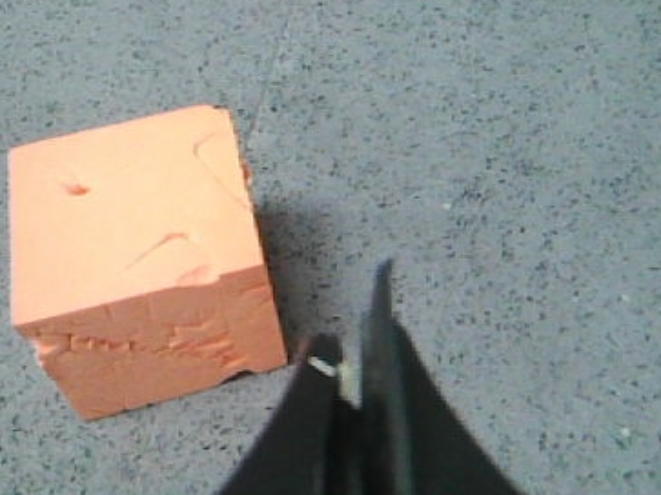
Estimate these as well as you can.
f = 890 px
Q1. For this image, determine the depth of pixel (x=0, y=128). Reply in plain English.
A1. Pixel (x=0, y=128) sits about 0.342 meters away.

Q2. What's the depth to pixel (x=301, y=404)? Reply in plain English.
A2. That's 0.095 meters.

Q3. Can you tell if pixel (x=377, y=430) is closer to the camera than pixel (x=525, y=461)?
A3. Yes.

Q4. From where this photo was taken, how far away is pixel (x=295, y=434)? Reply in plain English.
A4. Around 0.090 meters.

